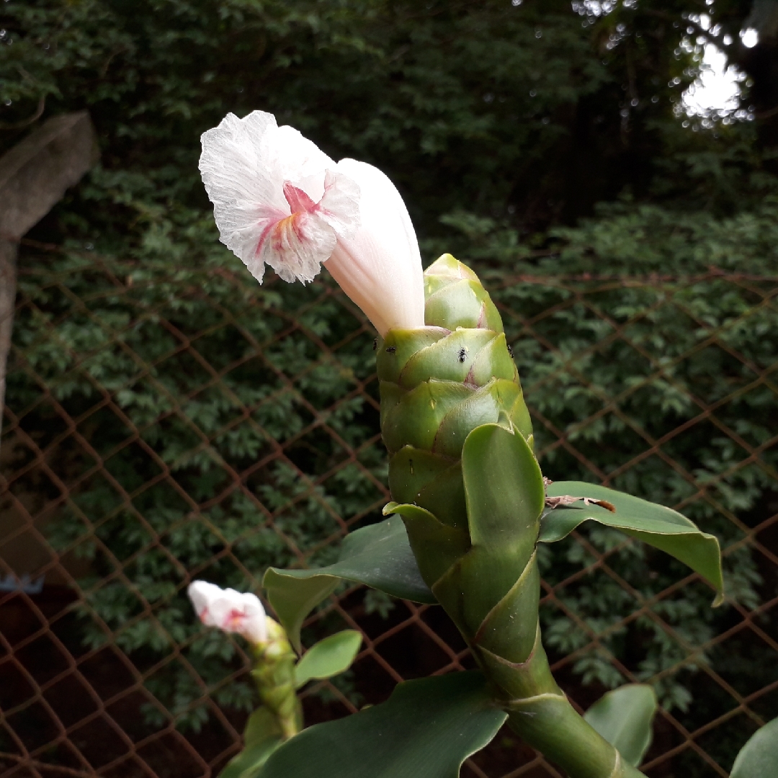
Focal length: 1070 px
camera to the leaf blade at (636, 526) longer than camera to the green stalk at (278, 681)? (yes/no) No.
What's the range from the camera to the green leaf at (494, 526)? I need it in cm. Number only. 29
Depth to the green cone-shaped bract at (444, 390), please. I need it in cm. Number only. 29
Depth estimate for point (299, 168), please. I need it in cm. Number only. 30
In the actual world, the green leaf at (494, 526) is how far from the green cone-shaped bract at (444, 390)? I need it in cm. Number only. 4
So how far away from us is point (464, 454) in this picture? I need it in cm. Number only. 28
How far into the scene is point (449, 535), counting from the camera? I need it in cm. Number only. 29
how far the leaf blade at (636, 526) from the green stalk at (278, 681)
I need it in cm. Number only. 25
